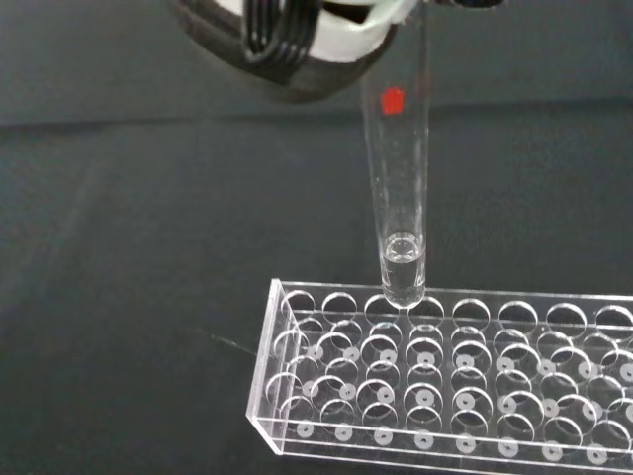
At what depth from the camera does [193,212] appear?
19.20 inches

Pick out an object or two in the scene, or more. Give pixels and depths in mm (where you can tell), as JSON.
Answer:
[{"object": "tube", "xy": [402, 189]}, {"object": "rack", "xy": [445, 381], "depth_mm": 379}]

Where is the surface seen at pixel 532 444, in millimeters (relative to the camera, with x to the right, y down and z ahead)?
(122, 119, 350)

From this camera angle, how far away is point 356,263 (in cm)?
43.8

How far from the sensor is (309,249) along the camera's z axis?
45.0 cm

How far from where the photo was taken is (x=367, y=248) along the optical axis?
0.44 m

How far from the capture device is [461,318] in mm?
401

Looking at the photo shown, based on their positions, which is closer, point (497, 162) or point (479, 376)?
point (479, 376)

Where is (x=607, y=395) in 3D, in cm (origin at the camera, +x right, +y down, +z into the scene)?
(17.0, 9.3, 36.0)

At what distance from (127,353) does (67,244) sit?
0.12 m

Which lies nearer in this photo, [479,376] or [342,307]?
[479,376]

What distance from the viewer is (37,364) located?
1.416 ft

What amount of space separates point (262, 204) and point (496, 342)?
206 mm

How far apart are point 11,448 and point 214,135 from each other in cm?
28.7

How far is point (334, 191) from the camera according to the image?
477mm

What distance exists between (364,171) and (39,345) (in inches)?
10.86

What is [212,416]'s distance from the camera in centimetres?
39.1
